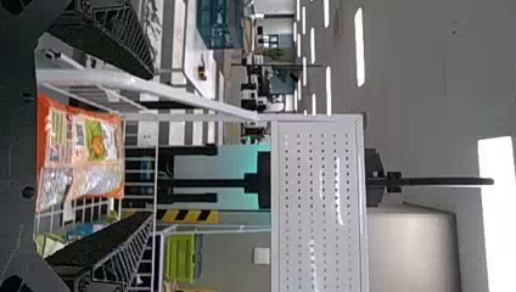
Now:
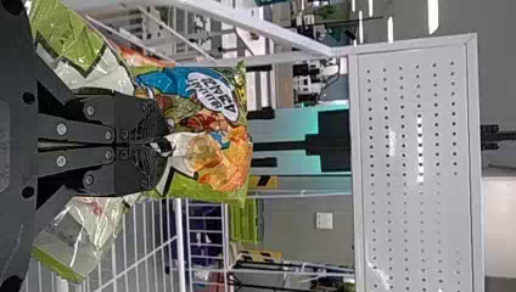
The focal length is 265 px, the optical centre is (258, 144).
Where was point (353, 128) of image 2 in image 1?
[273, 181]
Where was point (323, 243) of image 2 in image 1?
[260, 279]
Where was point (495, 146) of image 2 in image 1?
[399, 189]
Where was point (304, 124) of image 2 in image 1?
[245, 163]
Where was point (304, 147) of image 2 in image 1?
[244, 185]
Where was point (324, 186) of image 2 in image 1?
[261, 222]
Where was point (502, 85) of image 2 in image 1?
[409, 136]
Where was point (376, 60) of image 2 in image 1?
[292, 127]
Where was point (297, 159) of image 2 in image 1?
[236, 196]
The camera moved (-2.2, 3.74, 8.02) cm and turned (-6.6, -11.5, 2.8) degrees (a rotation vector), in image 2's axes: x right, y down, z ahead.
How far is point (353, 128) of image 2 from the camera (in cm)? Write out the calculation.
Same point in image 1: (273, 181)
Lens distortion: small
Without the rotation = (273, 181) rotated by (6.6, 11.5, -2.8) degrees = (328, 149)
Shift in x = 328 - 353 = -25 px
Pixels from centre = 328 - 258 = 70 px
Depth = (focal length * move right - pixels from centre * move ahead) / shift = (265 * (-2.2) - 70 * 8.02) / (-25) = (-583 - 561.4) / (-25) = -1144.4 / (-25) = 45.8 cm
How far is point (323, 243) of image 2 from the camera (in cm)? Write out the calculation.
Same point in image 1: (260, 279)
Lens distortion: small
Without the rotation = (260, 279) rotated by (6.6, 11.5, -2.8) degrees = (318, 244)
Shift in x = 318 - 323 = -5 px, too small to triangulate
Estimated depth ≈ 207.5 cm
